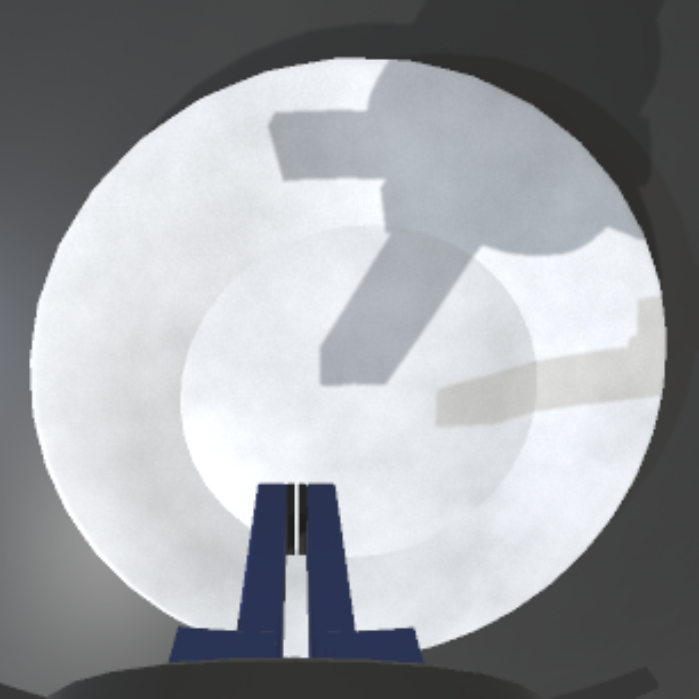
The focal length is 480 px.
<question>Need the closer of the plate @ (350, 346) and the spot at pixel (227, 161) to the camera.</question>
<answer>spot at pixel (227, 161)</answer>
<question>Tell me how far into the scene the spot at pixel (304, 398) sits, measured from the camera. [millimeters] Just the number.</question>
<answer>170</answer>
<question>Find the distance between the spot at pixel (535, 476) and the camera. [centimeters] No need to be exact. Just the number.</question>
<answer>19</answer>
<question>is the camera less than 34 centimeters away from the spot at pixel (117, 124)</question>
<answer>yes</answer>
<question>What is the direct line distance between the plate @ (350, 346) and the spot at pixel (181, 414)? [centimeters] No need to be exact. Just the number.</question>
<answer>7</answer>
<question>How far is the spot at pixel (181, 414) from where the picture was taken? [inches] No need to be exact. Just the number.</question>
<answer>7</answer>
